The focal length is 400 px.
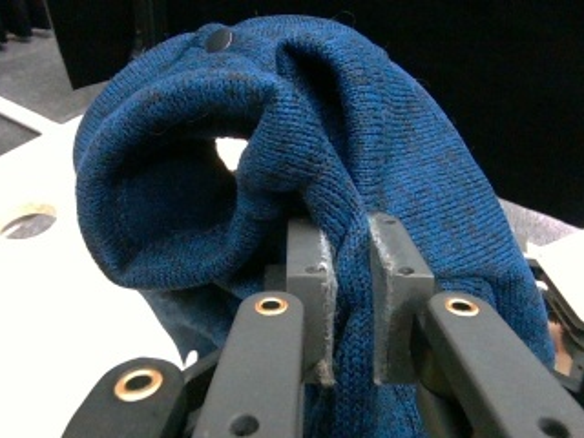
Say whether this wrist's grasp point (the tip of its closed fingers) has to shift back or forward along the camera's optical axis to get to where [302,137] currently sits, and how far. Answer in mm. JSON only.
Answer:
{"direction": "back", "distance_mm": 27}

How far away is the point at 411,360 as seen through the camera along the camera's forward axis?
0.08 m

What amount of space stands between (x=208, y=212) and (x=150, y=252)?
21 millimetres

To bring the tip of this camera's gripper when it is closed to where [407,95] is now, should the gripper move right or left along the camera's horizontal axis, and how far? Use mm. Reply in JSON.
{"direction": "right", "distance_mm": 22}

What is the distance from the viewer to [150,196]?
112 mm

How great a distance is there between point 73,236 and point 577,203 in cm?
87.9

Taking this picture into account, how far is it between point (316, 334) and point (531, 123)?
0.87 metres

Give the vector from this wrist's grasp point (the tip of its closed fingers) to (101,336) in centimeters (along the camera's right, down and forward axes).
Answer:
(-15.0, 7.7, 17.4)

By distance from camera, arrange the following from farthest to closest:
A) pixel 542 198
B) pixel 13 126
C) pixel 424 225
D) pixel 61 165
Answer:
pixel 13 126 > pixel 542 198 > pixel 61 165 > pixel 424 225

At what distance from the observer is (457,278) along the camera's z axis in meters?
0.11

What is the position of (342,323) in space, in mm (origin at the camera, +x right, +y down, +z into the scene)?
(12, 24, 90)

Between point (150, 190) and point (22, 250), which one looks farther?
point (22, 250)

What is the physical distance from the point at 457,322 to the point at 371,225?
0.03 metres

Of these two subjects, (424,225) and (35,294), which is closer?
(424,225)

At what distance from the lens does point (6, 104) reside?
1.74 metres

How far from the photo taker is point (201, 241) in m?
0.11

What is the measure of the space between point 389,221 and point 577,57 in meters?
0.80

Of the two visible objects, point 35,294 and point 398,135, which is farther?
point 35,294

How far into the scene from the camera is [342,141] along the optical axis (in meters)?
0.10

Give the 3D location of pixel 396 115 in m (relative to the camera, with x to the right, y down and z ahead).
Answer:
(0.031, -0.030, 0.114)

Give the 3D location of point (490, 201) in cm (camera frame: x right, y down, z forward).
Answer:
(6.3, -0.5, 12.3)

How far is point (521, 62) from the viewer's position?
0.74 metres

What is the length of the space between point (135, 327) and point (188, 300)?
0.653 feet

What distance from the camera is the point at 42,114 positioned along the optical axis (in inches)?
70.29

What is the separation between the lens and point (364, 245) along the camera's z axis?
9.2 cm

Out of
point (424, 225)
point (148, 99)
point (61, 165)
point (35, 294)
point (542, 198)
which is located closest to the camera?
point (148, 99)

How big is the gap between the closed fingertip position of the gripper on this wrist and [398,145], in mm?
34
